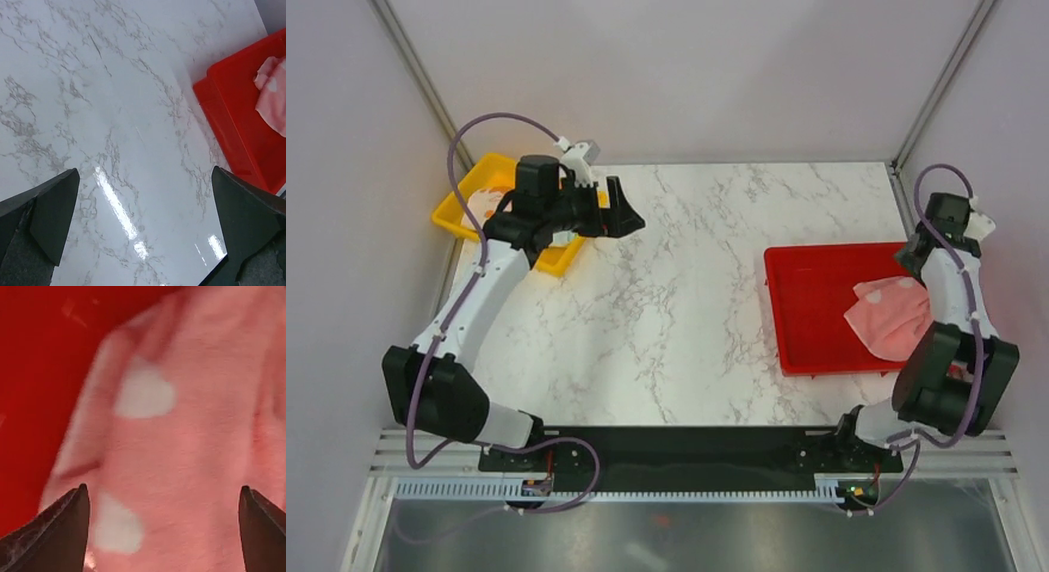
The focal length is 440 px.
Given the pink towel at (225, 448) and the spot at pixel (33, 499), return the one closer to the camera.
the pink towel at (225, 448)
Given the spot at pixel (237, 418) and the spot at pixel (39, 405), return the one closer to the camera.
the spot at pixel (237, 418)
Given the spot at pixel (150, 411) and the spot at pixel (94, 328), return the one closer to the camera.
the spot at pixel (150, 411)
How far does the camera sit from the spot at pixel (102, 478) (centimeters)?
24.3 cm
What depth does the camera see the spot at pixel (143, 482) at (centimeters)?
23.5 cm
